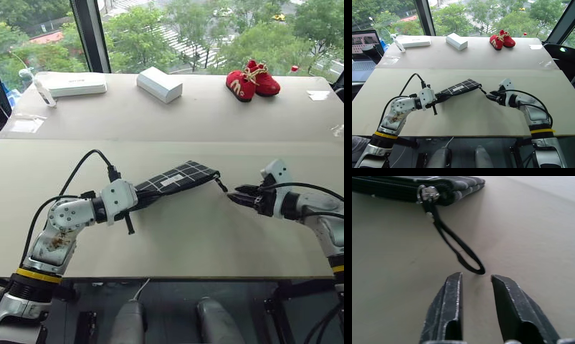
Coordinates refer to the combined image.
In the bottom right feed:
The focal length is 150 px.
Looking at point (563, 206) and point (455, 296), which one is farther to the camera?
point (563, 206)

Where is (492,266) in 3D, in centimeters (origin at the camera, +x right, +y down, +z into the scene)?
(2.5, 0.6, 12.8)

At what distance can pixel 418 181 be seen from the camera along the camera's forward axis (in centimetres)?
11.3

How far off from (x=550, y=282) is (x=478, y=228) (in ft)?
0.270

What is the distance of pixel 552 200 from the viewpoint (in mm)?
163

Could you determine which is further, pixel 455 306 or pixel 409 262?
pixel 409 262

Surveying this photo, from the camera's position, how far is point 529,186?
18.3 cm

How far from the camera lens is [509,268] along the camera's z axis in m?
0.126

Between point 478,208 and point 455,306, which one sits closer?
point 455,306

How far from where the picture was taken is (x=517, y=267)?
12.5 centimetres

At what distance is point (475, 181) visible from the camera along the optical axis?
162 millimetres

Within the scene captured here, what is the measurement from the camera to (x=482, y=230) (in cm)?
15.3

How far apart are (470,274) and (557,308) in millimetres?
68

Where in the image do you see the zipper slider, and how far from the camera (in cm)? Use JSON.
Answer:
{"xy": [425, 193], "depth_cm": 10.2}

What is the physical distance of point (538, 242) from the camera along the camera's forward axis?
0.135 meters

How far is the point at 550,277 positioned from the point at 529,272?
1.6cm

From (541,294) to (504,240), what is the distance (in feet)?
0.184

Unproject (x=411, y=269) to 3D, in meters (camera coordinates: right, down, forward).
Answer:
(-0.047, 0.008, 0.139)
